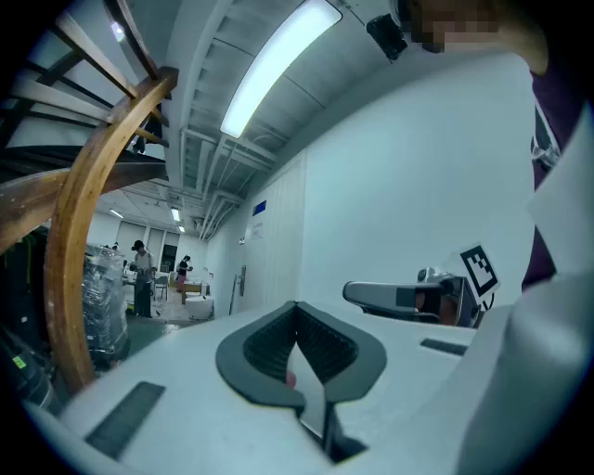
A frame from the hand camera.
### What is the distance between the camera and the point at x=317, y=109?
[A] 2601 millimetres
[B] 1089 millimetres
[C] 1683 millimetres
B

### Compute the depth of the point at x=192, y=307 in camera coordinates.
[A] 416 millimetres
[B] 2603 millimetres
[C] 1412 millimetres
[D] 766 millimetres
B

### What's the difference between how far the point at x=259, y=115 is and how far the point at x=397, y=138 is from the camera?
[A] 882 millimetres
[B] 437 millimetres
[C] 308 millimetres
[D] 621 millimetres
D

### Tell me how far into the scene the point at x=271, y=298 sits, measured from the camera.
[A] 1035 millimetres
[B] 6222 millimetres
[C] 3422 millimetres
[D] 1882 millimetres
A

